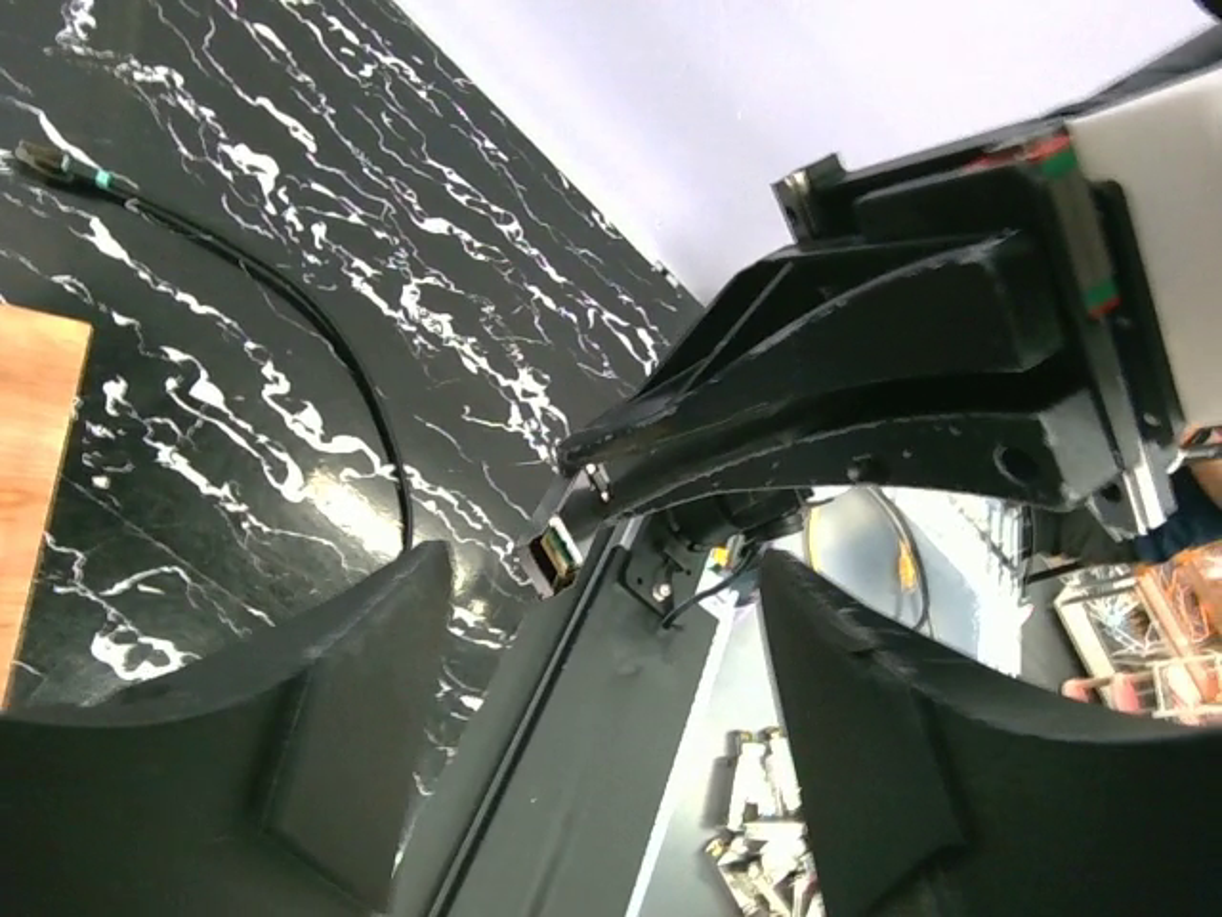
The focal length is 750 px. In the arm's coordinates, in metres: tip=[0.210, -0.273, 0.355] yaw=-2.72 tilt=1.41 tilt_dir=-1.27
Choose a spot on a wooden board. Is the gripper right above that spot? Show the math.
Wooden board: pixel (44, 348)
Where the gripper would land: (220, 747)
Gap right in the picture ≈ -0.138 m
Gap up in the picture ≈ 0.188 m
Picture right, in the arm's axes = (cos(yaw), sin(yaw)) = (cos(-2.72), sin(-2.72)) = (-0.912, -0.409)
Picture up, in the arm's axes = (-sin(yaw), cos(yaw)) = (0.409, -0.912)
Move = gap right * picture right + gap up * picture up = -0.138 * (-0.912, -0.409) + 0.188 * (0.409, -0.912) = (0.203, -0.115) m
New position = tip + move = (0.210, -0.273) + (0.203, -0.115) = (0.413, -0.388) m
Length of the move = sqrt(0.203^2 + (-0.115)^2) = 0.233 m
Lined up (within 0.02 m)? 0.233 >= 0.02, so no
